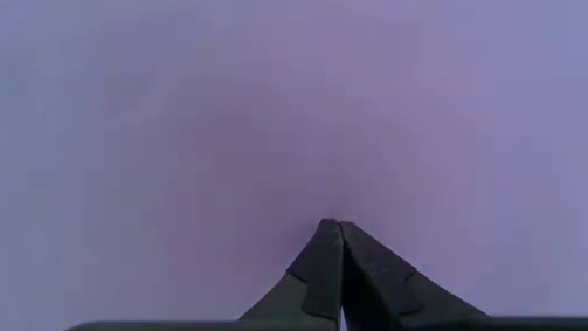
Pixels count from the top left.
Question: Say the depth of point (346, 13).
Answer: approx. 4.1 inches

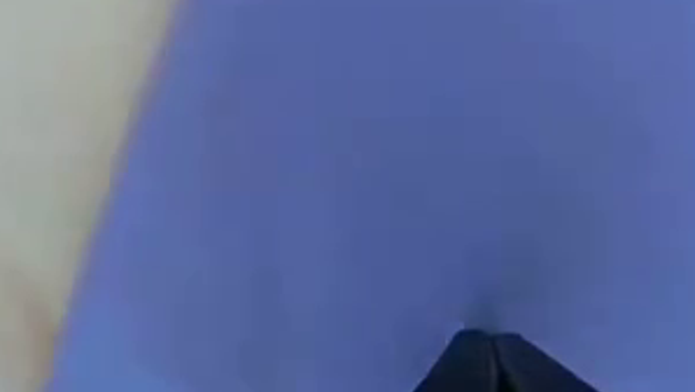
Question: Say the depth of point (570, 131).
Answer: approx. 4.4 inches

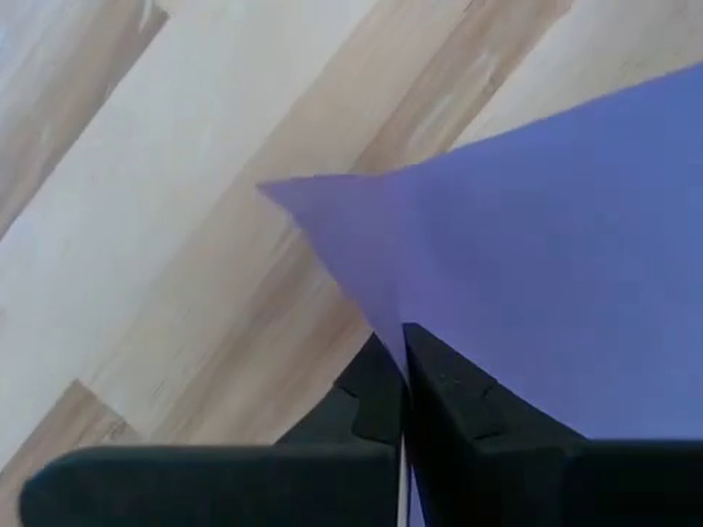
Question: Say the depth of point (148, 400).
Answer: approx. 6.0 inches

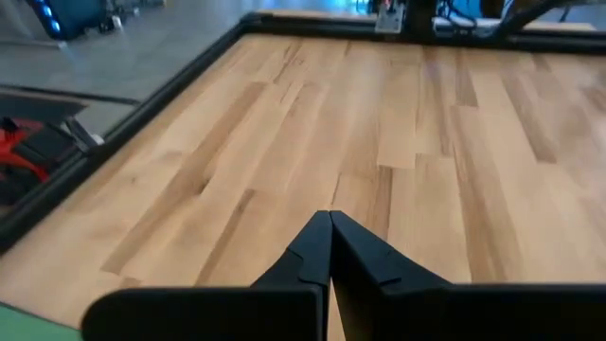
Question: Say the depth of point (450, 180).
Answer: approx. 12.8 inches

